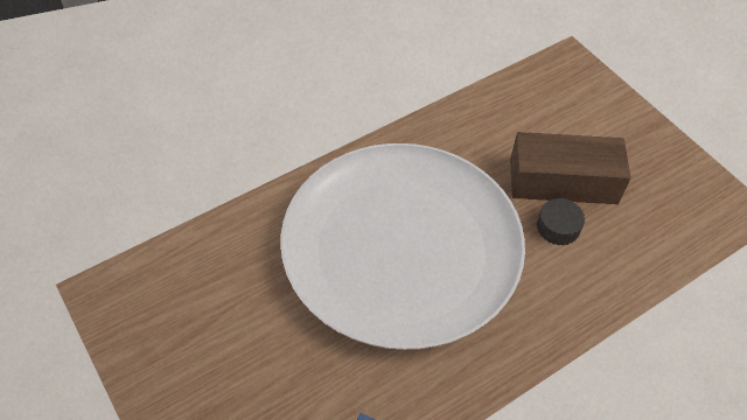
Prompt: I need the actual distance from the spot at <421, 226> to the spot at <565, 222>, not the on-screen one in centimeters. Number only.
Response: 13.1

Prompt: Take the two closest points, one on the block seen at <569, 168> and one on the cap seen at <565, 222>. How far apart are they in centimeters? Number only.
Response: 1.0

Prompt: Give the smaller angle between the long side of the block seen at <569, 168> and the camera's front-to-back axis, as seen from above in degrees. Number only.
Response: 88

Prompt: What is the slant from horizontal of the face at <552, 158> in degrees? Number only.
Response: 0

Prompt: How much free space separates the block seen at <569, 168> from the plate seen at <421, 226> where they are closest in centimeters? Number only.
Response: 1.5

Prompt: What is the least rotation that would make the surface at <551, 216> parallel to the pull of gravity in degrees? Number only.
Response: 90

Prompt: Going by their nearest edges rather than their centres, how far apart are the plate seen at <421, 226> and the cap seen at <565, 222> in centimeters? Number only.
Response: 2.2

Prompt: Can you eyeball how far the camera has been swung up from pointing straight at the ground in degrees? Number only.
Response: 35

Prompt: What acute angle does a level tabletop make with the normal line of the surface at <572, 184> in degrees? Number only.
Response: 0

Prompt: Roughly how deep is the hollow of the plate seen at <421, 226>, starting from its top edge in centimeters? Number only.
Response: 1.9

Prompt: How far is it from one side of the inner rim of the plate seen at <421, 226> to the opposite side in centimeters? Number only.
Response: 21.2

